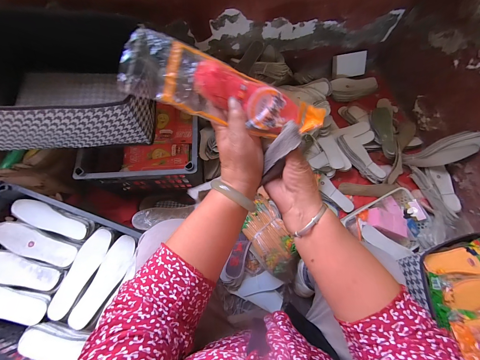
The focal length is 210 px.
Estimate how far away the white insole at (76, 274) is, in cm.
54.2
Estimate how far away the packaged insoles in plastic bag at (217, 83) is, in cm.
29.3
